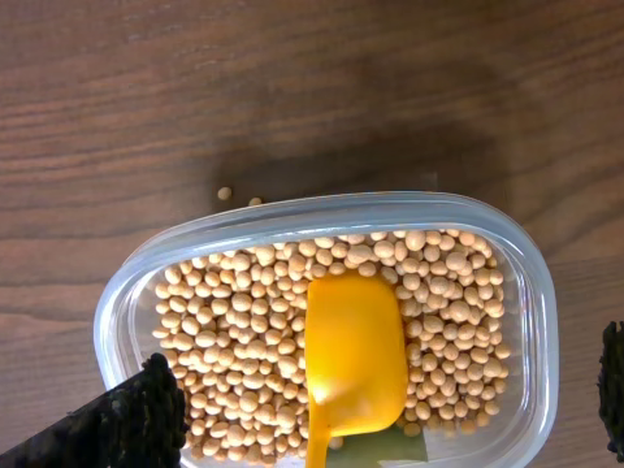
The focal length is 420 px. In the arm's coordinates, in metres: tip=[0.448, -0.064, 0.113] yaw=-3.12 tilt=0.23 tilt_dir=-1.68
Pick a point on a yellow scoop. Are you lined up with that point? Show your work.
Yellow scoop: at (356, 362)
Where the gripper would land: (370, 292)
Offset right in the image ≈ -0.004 m
Offset up in the image ≈ -0.023 m
Image right, in the arm's axes = (cos(yaw), sin(yaw)) = (cos(-3.12), sin(-3.12)) = (-1.000, -0.022)
Image up, in the arm's axes = (-sin(yaw), cos(yaw)) = (0.022, -1.000)
Move = offset right × image right + offset up × image up = -0.004 × (-1.000, -0.022) + (-0.023) × (0.022, -1.000) = (0.003, 0.023) m
Target = tip + move = (0.448, -0.064) + (0.003, 0.023) = (0.451, -0.041) m
Distance to move = √(0.003² + 0.023²) = 0.023 m
Lined up (within 0.02 m)? 0.023 ≥ 0.02, so no
